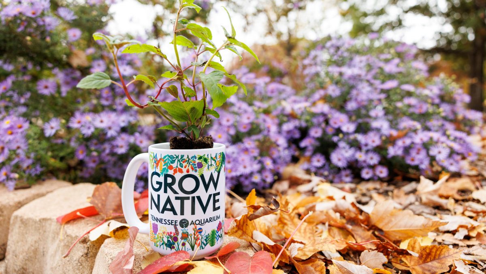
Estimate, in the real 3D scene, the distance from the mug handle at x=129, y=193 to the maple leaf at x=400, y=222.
The distance is about 35.2 centimeters.

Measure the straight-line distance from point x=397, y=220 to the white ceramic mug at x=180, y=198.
Estimated: 29.9 centimeters.

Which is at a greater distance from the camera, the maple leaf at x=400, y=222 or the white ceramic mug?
The maple leaf sits farther back.

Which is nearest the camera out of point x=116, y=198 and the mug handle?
It's the mug handle.

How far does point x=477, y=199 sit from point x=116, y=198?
Just about 60.2 centimeters.

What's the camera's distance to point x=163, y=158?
Depth: 41.0 centimeters.

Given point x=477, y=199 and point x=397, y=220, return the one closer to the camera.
Going with point x=397, y=220.

